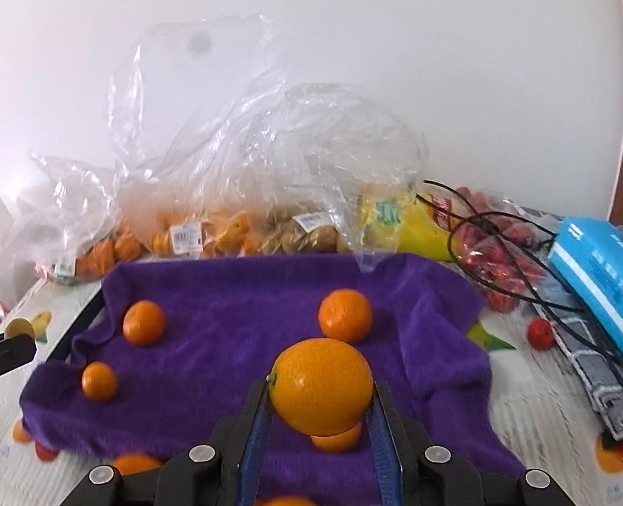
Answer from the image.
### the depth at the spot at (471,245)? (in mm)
322 millimetres

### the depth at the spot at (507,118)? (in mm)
387 millimetres

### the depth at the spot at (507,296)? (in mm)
274 millimetres

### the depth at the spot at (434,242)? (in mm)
349 millimetres

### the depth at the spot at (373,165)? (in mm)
302 millimetres

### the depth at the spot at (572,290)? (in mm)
260 millimetres

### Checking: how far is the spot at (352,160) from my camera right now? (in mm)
311 millimetres

